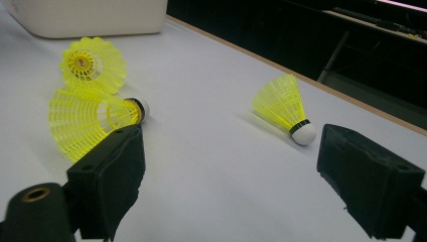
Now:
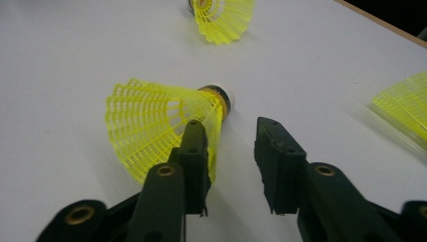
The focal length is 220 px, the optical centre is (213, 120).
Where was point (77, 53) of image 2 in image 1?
[23, 87]
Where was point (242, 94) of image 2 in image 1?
[159, 108]
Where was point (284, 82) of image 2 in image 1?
[192, 100]
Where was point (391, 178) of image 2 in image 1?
[261, 150]
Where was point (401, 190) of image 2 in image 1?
[266, 156]
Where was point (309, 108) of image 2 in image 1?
[209, 115]
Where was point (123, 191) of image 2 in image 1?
[63, 169]
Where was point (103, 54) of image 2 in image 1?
[47, 88]
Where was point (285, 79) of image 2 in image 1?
[193, 98]
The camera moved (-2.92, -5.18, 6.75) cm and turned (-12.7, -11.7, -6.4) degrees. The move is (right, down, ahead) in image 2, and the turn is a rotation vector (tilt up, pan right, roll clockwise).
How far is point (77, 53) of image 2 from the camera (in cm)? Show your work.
Match in image 1: (23, 87)
Lens distortion: small
Without the rotation = (23, 87) rotated by (12.7, 11.7, 6.4) degrees = (88, 25)
Disparity in y = 25 - 53 = -28 px
Pixels from centre = 25 - 120 = -95 px
Depth = (focal length · move down - pixels from centre · move ahead) / disparity = (220 · (-5.18) - (-95) · 6.75) / (-28) = (-1139.6 - (-641.25)) / (-28) = -498.35 / (-28) = 17.8 cm
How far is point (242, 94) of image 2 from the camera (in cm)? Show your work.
Match in image 1: (159, 108)
Lens distortion: small
Without the rotation = (159, 108) rotated by (12.7, 11.7, 6.4) degrees = (208, 55)
Disparity in y = 55 - 94 = -39 px
Pixels from centre = 55 - 120 = -65 px
Depth = (focal length · move down - pixels from centre · move ahead) / disparity = (220 · (-5.18) - (-65) · 6.75) / (-39) = (-1139.6 - (-438.75)) / (-39) = -700.85 / (-39) = 18.0 cm
